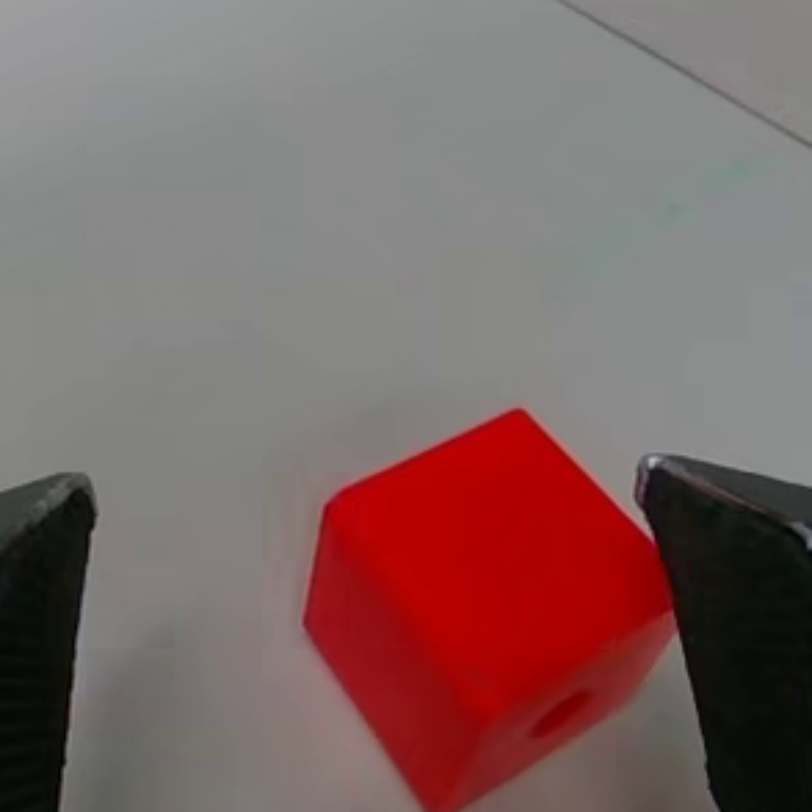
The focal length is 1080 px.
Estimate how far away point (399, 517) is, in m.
0.105
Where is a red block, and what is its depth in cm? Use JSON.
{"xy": [501, 595], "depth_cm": 10.0}
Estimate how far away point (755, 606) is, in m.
0.082
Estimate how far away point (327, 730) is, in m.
0.120
